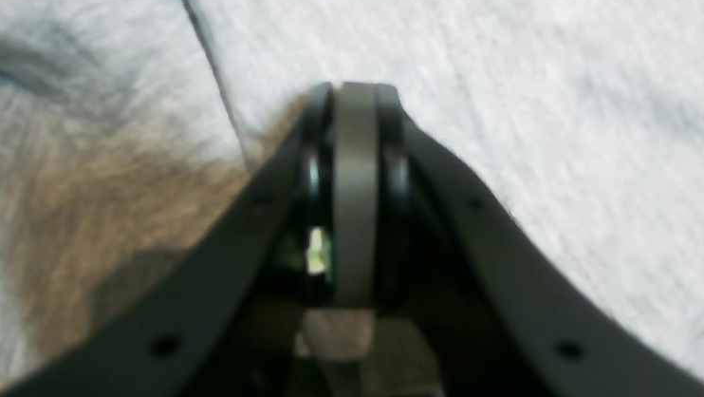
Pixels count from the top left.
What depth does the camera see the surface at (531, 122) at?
119 mm
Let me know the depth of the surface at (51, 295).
114 mm
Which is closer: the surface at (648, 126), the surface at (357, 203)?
the surface at (357, 203)
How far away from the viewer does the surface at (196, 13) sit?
111 mm
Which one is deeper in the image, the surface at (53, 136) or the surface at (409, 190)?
the surface at (53, 136)
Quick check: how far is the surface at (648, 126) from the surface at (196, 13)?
106 mm
